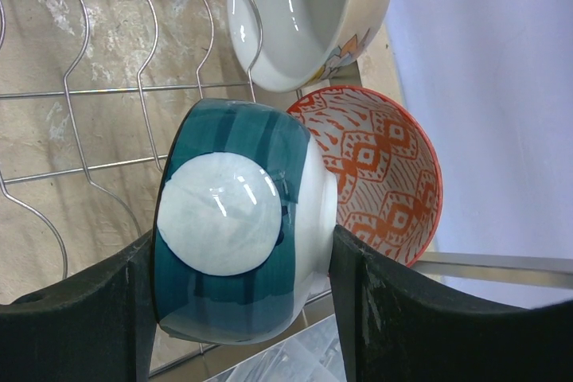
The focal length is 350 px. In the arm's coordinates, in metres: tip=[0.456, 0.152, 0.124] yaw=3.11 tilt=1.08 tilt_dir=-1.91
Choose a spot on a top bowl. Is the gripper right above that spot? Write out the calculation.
Top bowl: at (298, 40)
Going straight down, the gripper lands at: (247, 232)
Error right in the picture ≈ 0.060 m
Error up in the picture ≈ 0.126 m
Picture right, in the arm's axes = (cos(yaw), sin(yaw)) = (cos(3.11), sin(3.11)) = (-1.000, 0.032)
Picture up, in the arm's axes = (-sin(yaw), cos(yaw)) = (-0.032, -1.000)
Move = error right × picture right + error up × picture up = 0.060 × (-1.000, 0.032) + 0.126 × (-0.032, -1.000) = (-0.064, -0.124) m
Goal = tip + move = (0.456, 0.152) + (-0.064, -0.124) = (0.392, 0.028) m
Length of the move = √((-0.064)² + (-0.124)²) = 0.140 m
Lined up (within 0.02 m)? 0.140 ≥ 0.02, so no
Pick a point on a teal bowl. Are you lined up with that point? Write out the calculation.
Teal bowl: at (234, 231)
Going straight down, the gripper lands at: (247, 232)
Error right in the picture ≈ -0.023 m
Error up in the picture ≈ 0.000 m
Picture right, in the arm's axes = (cos(yaw), sin(yaw)) = (cos(3.11), sin(3.11)) = (-1.000, 0.032)
Picture up, in the arm's axes = (-sin(yaw), cos(yaw)) = (-0.032, -1.000)
Move = error right × picture right + error up × picture up = -0.023 × (-1.000, 0.032) + 0.000 × (-0.032, -1.000) = (0.023, -0.001) m
Goal = tip + move = (0.456, 0.152) + (0.023, -0.001) = (0.479, 0.151) m
Length of the move = √(0.023² + (-0.001)²) = 0.023 m
Lined up (within 0.02 m)? 0.023 ≥ 0.02, so no
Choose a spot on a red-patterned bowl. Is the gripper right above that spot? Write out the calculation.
Red-patterned bowl: at (383, 183)
Going straight down, the gripper lands at: (247, 232)
Error right in the picture ≈ 0.120 m
Error up in the picture ≈ 0.033 m
Picture right, in the arm's axes = (cos(yaw), sin(yaw)) = (cos(3.11), sin(3.11)) = (-1.000, 0.032)
Picture up, in the arm's axes = (-sin(yaw), cos(yaw)) = (-0.032, -1.000)
Move = error right × picture right + error up × picture up = 0.120 × (-1.000, 0.032) + 0.033 × (-0.032, -1.000) = (-0.121, -0.029) m
Goal = tip + move = (0.456, 0.152) + (-0.121, -0.029) = (0.335, 0.123) m
Length of the move = √((-0.121)² + (-0.029)²) = 0.124 m
Lined up (within 0.02 m)? 0.124 ≥ 0.02, so no
